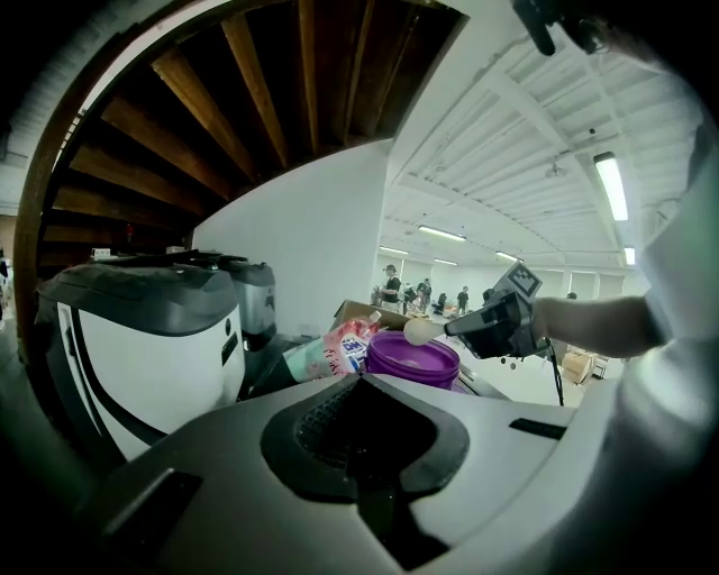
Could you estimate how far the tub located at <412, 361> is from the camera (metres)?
Looks like 0.349 metres.
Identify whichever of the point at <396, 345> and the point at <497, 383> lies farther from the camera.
My answer is the point at <497, 383>.
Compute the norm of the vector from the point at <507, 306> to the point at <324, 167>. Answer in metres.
Estimated: 1.634 metres.
